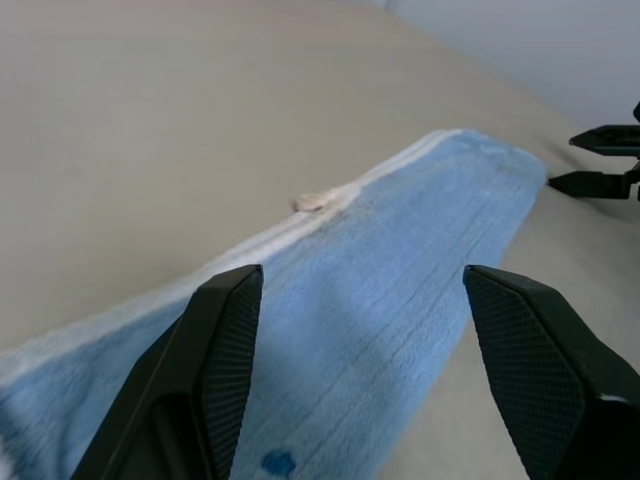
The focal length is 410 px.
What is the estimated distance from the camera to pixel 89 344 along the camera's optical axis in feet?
0.46

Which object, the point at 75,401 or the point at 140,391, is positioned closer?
the point at 140,391

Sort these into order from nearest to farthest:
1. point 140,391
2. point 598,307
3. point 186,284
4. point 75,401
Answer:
point 140,391, point 75,401, point 186,284, point 598,307

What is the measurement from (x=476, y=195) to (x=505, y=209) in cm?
2.5

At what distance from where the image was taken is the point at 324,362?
16.6 cm

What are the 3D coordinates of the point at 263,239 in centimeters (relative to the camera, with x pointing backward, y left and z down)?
(-20.8, 2.9, 0.0)

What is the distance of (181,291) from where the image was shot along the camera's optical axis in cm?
16.9

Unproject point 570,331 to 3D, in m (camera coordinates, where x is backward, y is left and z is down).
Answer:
(-0.068, -0.042, 0.015)

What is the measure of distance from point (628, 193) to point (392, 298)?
0.28 metres

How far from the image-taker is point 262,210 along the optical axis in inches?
8.83

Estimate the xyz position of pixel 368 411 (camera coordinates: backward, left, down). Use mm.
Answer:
(-156, -19, 66)

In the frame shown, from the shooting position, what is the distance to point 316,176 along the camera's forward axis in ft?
0.87

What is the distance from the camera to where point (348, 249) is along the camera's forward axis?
0.22 m

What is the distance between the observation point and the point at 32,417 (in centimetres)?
11.7

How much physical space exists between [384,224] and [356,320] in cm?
7.7

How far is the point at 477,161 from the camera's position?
350 millimetres

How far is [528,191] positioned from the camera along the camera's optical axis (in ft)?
1.12

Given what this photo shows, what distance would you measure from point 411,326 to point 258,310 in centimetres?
11.2

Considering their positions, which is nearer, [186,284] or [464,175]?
[186,284]

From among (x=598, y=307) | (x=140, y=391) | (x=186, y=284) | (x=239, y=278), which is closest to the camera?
(x=140, y=391)

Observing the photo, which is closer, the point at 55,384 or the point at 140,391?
the point at 140,391

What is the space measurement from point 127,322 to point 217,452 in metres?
0.10

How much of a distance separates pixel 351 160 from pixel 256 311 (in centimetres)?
21.0
